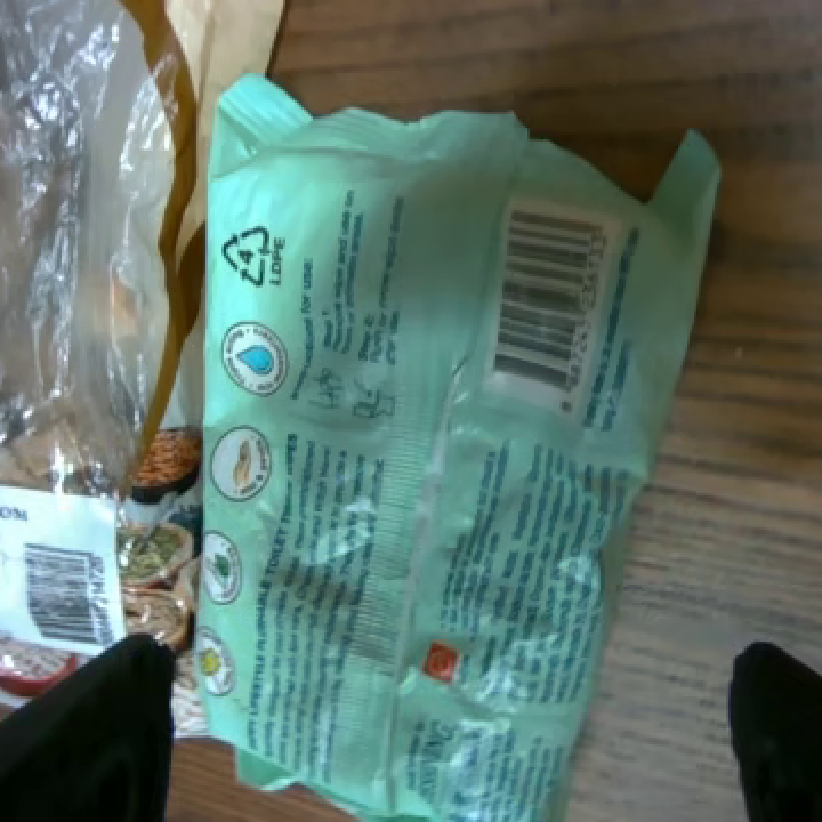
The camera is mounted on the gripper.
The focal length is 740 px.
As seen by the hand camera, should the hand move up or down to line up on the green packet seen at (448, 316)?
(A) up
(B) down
A
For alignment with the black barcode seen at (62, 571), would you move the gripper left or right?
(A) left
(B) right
A
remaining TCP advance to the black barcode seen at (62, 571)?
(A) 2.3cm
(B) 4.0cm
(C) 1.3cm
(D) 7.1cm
B
